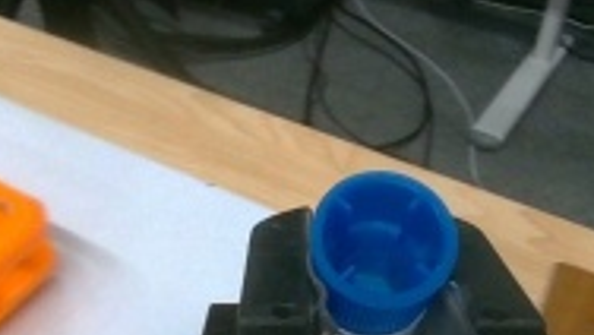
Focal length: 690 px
Please tell me the depth of pixel column 456, row 162 as seen from the camera.
1) 6.7ft 2) 4.6ft
2
Distance from camera: which is greater, pixel column 64, row 74 or pixel column 352, row 36?
1) pixel column 352, row 36 2) pixel column 64, row 74
1
What distance separates pixel column 352, row 36 from pixel column 64, row 74?
1) 1.0ft 2) 4.4ft 3) 2.1ft
2
What's the z-distance of pixel column 71, row 26 from the camera?
1) 5.3ft 2) 8.7ft
1
What's the depth of pixel column 472, row 96 in this frame?
1) 5.2ft 2) 8.7ft
1
